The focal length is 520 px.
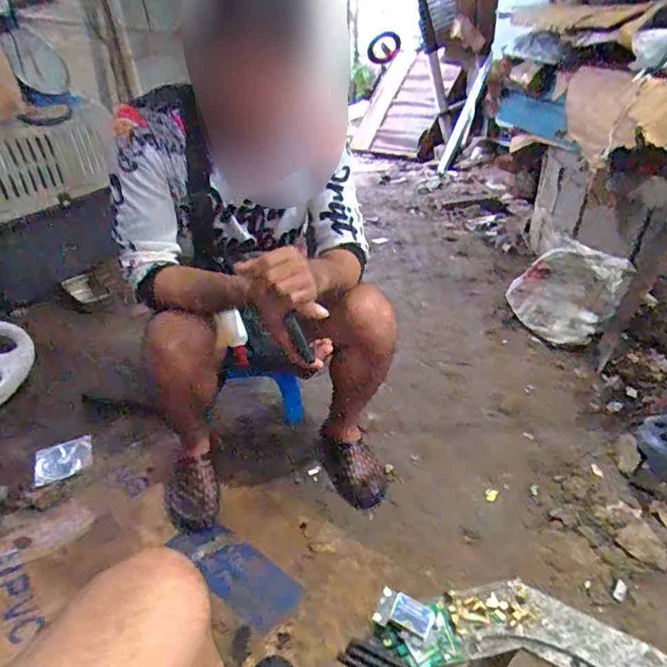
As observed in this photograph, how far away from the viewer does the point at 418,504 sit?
1.171m

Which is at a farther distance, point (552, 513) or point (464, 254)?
point (464, 254)

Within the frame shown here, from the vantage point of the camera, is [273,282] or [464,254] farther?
[464,254]

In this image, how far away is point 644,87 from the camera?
1531mm

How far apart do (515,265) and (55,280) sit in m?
1.713

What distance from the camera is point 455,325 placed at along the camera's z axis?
169.6cm

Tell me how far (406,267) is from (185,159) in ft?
4.392

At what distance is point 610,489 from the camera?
123.5 cm

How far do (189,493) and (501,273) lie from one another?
156.8 cm

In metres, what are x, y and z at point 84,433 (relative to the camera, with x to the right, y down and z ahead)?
(-0.599, 0.241, 1.241)

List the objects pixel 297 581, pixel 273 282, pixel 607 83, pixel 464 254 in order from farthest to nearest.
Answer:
pixel 464 254
pixel 607 83
pixel 297 581
pixel 273 282

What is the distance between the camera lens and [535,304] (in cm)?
175.8

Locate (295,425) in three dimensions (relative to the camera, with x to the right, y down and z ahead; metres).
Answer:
(-0.091, 0.223, 1.252)

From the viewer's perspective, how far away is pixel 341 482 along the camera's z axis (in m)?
1.176

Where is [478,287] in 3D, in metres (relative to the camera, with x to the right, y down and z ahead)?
(0.574, -0.181, 2.044)

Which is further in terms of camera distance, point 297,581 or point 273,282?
point 297,581

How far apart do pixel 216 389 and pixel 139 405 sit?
0.218 meters

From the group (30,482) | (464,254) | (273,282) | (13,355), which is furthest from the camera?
(464,254)

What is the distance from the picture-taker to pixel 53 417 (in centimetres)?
124.4

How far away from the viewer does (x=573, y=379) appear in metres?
1.572

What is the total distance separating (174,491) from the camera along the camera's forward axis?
3.554 feet

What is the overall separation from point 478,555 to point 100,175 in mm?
1442

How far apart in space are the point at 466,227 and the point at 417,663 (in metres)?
2.148
